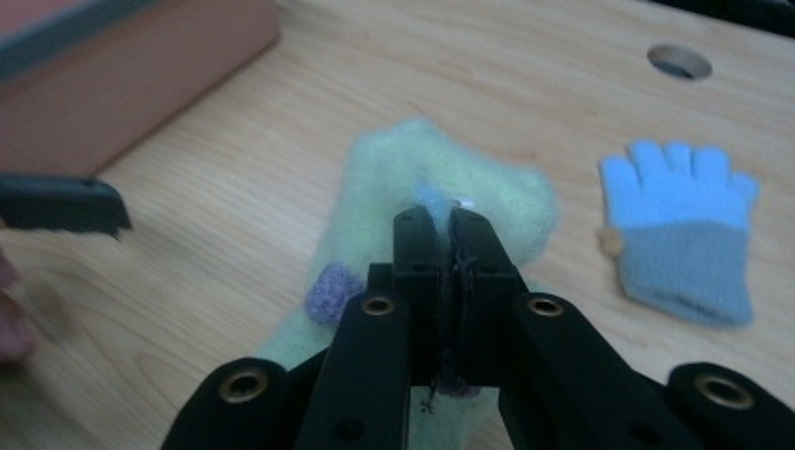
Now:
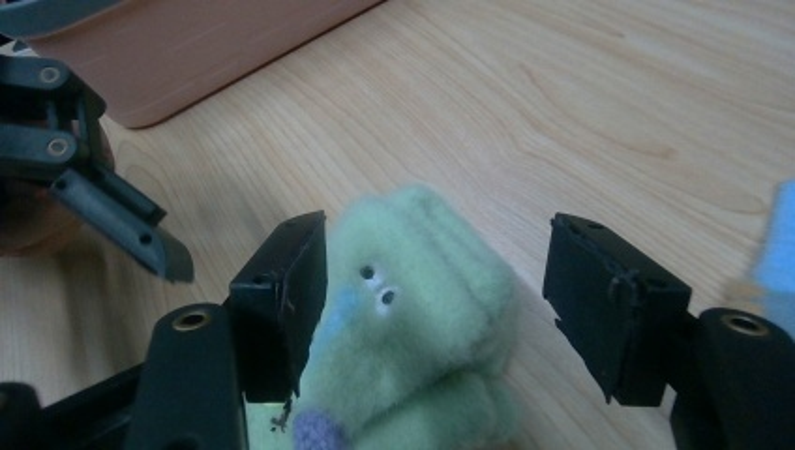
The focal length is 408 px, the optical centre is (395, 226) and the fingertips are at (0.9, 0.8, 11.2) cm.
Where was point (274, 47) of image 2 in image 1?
[164, 110]
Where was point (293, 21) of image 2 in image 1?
[182, 83]
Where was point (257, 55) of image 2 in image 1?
[148, 121]
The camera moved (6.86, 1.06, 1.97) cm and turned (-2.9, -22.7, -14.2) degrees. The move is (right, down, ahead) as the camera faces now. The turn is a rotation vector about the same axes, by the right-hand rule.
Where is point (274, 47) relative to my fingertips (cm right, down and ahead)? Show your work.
In image 1: (164, 110)
Lens distortion: small
With the camera's turn undone = (164, 110) rotated by (2.9, 22.7, 14.2) degrees = (376, 72)
Shift in x = 376 - 274 = 102 px
Pixels from centre = 376 - 395 = -19 px
Depth = (focal length × move right - pixels from centre × move ahead) / shift = (408 × 6.86 - (-19) × 1.97) / 102 = (2798.88 - (-37.43)) / 102 = 2836.31 / 102 = 27.8 cm
Right of the camera = (x - centre x) × depth / focal length = (274 - 395) × 27.8 / 408 = -8.2 cm
Down from the camera = (y - centre y) × depth / focal length = (47 - 226) × 27.8 / 408 = -12.2 cm
Offset = (right, down, depth) - fingertips = (-8.2, -12.2, 27.8) - (0.9, 0.8, 11.2) = (-9.1, -13.0, 16.6) cm
Between the fingers? no
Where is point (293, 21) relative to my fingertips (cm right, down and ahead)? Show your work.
In image 1: (182, 83)
Lens distortion: small
With the camera's turn undone = (182, 83) rotated by (2.9, 22.7, 14.2) degrees = (396, 49)
Shift in x = 396 - 293 = 103 px
Pixels from centre = 396 - 395 = 1 px
Depth = (focal length × move right - pixels from centre × move ahead) / shift = (408 × 6.86 - 1 × 1.97) / 103 = (2798.88 - 1.97) / 103 = 2796.91 / 103 = 27.2 cm
Right of the camera = (x - centre x) × depth / focal length = (293 - 395) × 27.2 / 408 = -6.8 cm
Down from the camera = (y - centre y) × depth / focal length = (21 - 226) × 27.2 / 408 = -13.7 cm
Offset = (right, down, depth) - fingertips = (-6.8, -13.7, 27.2) - (0.9, 0.8, 11.2) = (-7.7, -14.5, 16.0) cm
Between the fingers? no
